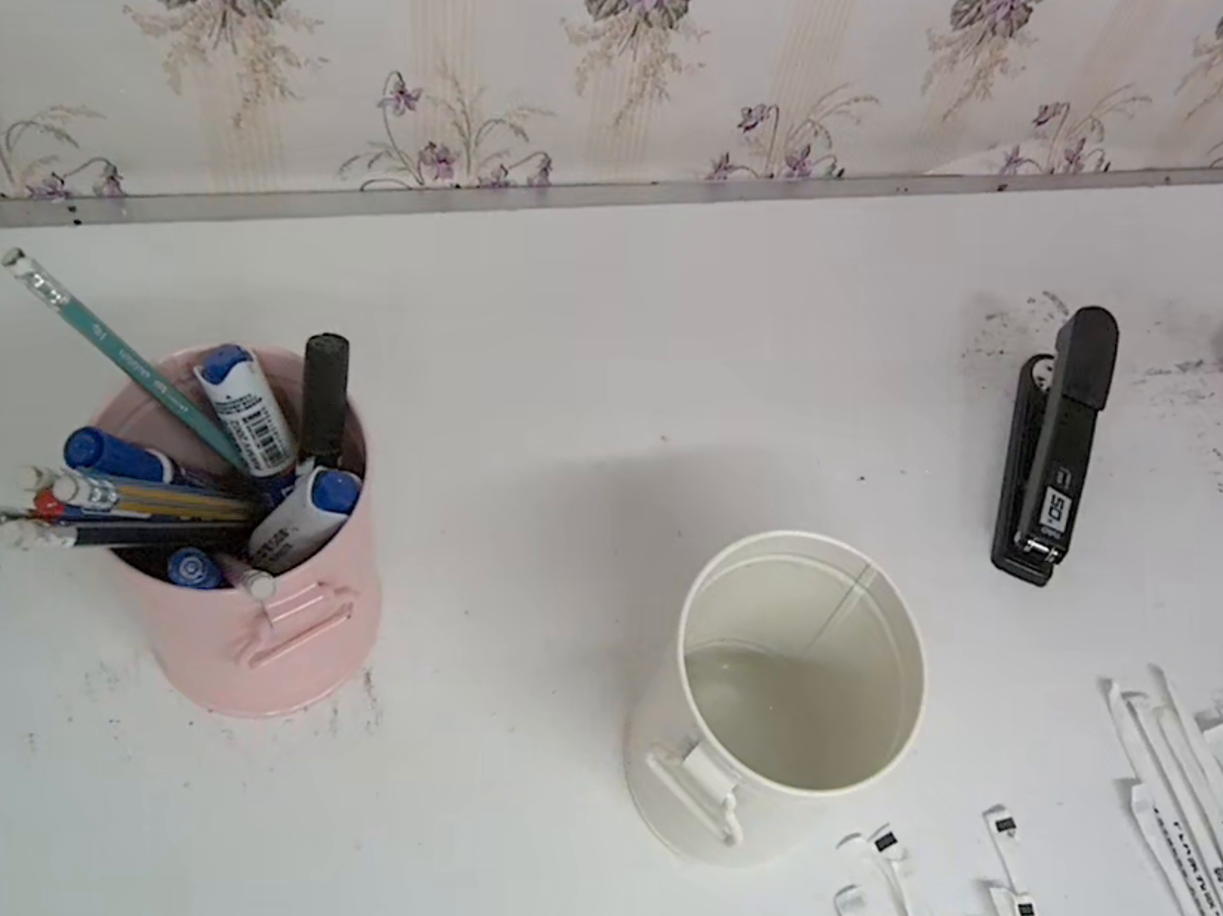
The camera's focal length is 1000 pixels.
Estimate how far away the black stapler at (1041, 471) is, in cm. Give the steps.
Physical size ~ 15.1 cm
Edges: (1015, 577), (1084, 306)
Size in the image = sqrt((1084 - 1015)**2 + (577 - 306)**2) = 280 px
Depth = focal length * physical size / size in the image = 1000 * 15.1 / 280 = 53.9 cm
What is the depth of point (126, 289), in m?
0.494
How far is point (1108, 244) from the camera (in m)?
0.695
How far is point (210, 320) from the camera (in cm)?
49.7
